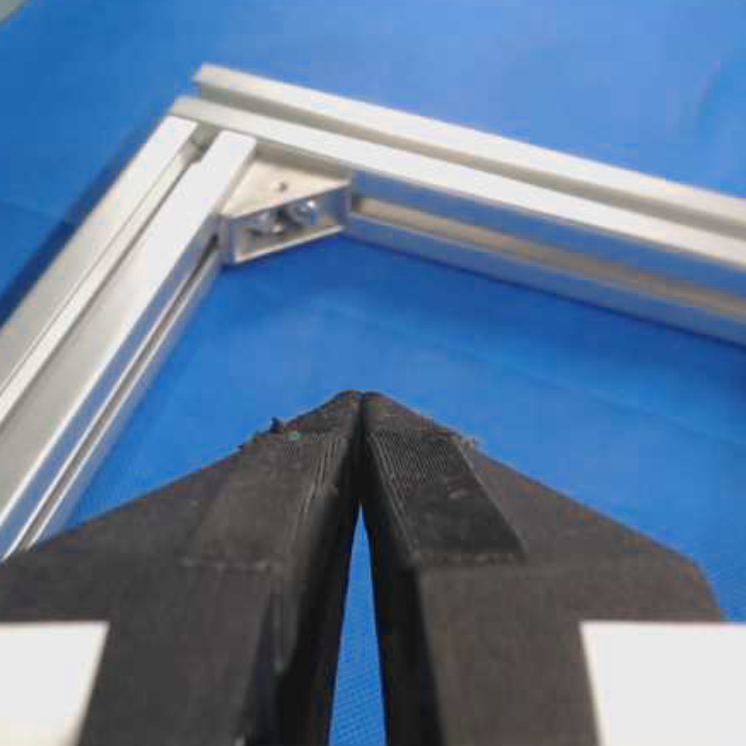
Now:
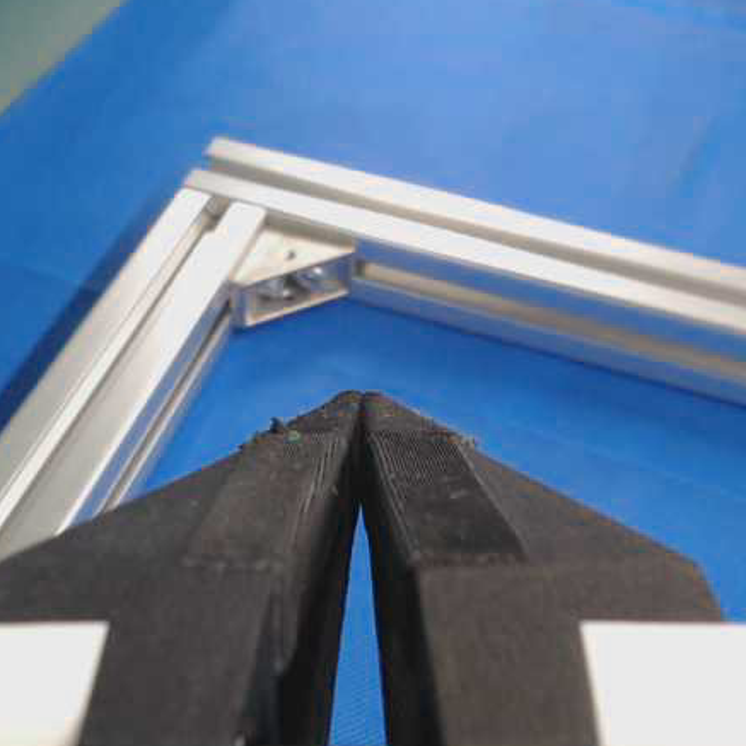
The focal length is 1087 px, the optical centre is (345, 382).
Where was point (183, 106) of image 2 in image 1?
[172, 33]
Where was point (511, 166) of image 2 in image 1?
[516, 98]
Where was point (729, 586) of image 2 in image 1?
[739, 539]
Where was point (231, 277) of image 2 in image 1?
[218, 209]
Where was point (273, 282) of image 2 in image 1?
[264, 216]
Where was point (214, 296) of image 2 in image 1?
[199, 229]
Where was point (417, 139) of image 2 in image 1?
[418, 68]
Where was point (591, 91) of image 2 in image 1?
[602, 20]
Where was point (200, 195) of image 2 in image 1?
[187, 123]
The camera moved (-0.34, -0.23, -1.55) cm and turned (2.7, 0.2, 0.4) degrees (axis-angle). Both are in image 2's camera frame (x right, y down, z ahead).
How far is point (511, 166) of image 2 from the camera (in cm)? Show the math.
Same point in image 1: (516, 98)
Lens distortion: small
Without the rotation = (516, 98) rotated by (-2.7, -0.2, -0.4) degrees = (508, 151)
Shift in y = 151 - 166 = -15 px
Pixels from centre = 151 - 382 = -231 px
Depth = (focal length × move down - pixels from centre × move ahead) / shift = (1087 × (-0.23) - (-231) × (-1.55)) / (-15) = (-250.01 - 358.05) / (-15) = -608.06 / (-15) = 40.5 cm
